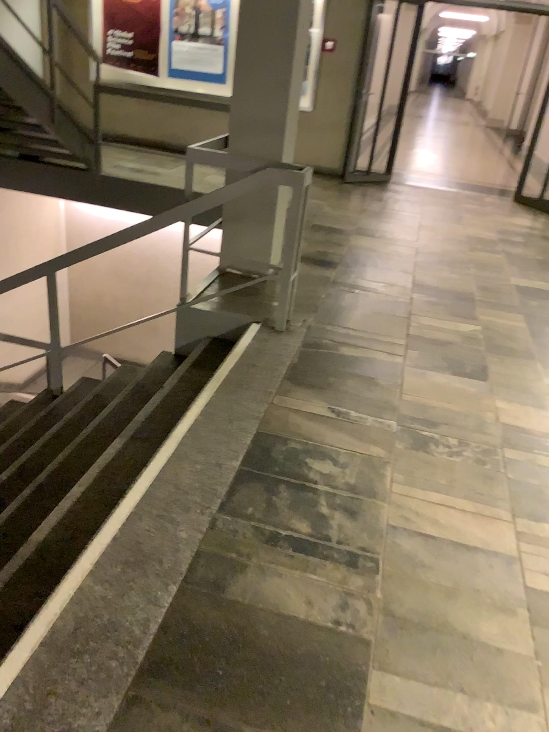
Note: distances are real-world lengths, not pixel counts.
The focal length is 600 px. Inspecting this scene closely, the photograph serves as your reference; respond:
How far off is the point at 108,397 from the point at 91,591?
188cm

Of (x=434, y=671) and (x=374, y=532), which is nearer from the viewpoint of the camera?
(x=434, y=671)

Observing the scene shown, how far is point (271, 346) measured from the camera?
3.32 m

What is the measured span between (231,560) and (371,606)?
0.45 m

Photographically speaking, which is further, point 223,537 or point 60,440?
point 60,440

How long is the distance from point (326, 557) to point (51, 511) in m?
1.07

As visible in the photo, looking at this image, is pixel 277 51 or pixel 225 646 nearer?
pixel 225 646

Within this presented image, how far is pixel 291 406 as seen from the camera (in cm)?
278

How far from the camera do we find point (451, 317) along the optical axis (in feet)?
13.2

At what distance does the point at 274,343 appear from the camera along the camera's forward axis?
3357 mm

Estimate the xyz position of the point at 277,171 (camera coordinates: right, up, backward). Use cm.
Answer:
(2, 102, -330)

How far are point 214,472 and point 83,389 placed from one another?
74.6 inches

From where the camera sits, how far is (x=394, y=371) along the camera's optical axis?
3201mm

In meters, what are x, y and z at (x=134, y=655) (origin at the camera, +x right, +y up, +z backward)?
(-0.36, -0.78, -1.58)

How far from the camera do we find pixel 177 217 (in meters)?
3.48

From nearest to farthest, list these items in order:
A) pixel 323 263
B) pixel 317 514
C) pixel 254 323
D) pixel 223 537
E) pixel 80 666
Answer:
pixel 80 666, pixel 223 537, pixel 317 514, pixel 254 323, pixel 323 263

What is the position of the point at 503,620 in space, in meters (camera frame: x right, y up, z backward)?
(0.69, -0.79, -1.83)

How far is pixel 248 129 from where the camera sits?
3869 mm

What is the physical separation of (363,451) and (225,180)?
1.76 metres

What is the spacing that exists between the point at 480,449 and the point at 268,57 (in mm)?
2653

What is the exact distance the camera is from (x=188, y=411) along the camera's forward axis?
2.70 meters

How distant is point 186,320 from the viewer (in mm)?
3781

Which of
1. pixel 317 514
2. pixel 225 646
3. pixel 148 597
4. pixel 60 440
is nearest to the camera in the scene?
pixel 225 646
